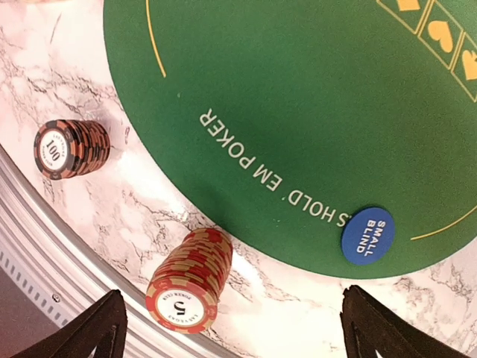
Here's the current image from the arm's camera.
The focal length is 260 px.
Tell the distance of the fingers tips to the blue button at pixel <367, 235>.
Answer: 13.3 cm from the fingertips.
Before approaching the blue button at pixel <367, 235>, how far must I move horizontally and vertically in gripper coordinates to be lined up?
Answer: Shift 10.4 cm to the right and 3.0 cm down.
